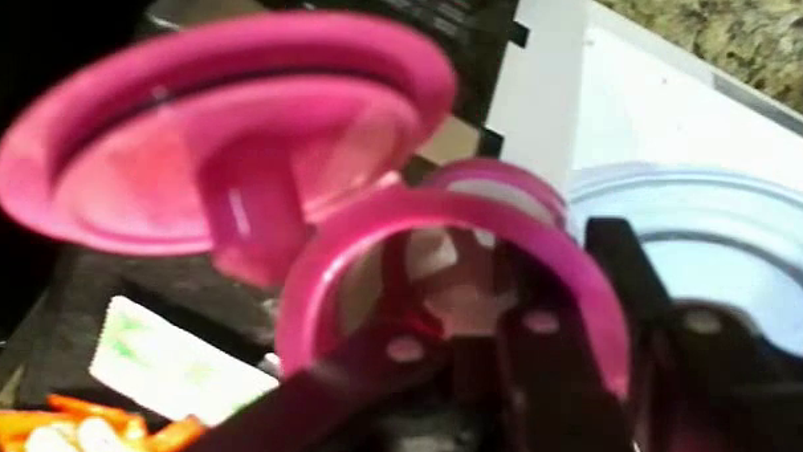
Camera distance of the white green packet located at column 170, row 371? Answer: 313 mm.
